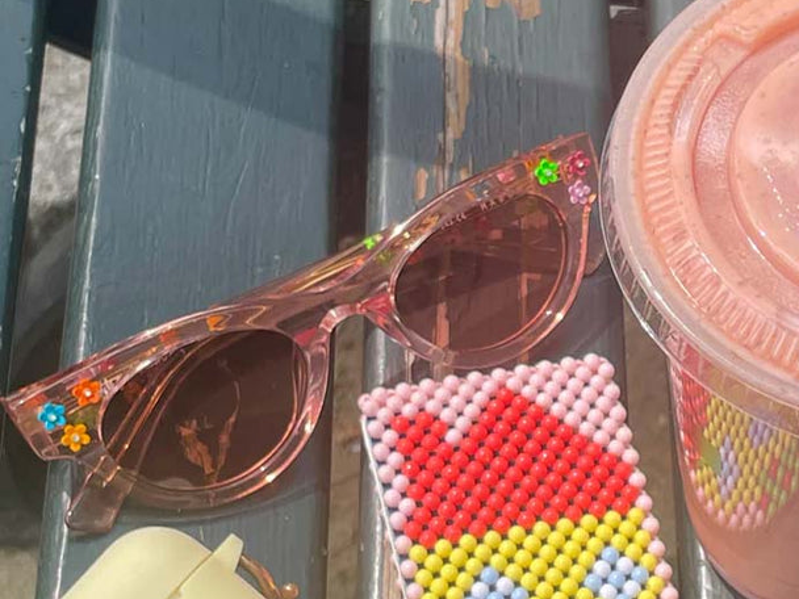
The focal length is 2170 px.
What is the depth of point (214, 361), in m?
0.473
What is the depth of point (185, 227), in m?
0.481
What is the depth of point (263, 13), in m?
0.503
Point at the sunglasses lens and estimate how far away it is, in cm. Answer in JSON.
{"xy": [208, 410], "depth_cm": 47.2}
